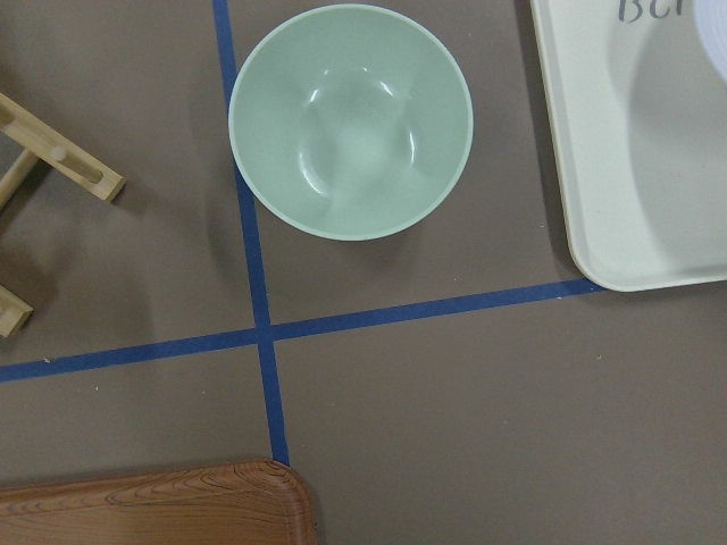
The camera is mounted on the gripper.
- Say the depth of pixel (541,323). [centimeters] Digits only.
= 33.8
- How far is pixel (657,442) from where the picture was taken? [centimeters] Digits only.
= 33.3
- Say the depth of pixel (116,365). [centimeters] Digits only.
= 33.2
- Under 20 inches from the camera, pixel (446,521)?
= yes
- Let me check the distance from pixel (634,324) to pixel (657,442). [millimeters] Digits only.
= 76
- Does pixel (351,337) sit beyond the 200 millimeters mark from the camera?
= yes
